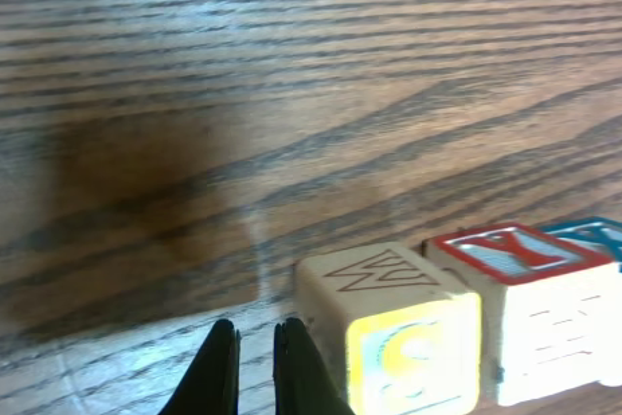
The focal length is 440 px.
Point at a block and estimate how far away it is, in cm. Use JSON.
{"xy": [540, 280], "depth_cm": 9.3}
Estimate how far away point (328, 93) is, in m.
0.102
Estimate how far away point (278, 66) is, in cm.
9.8
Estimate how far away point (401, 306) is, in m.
0.087
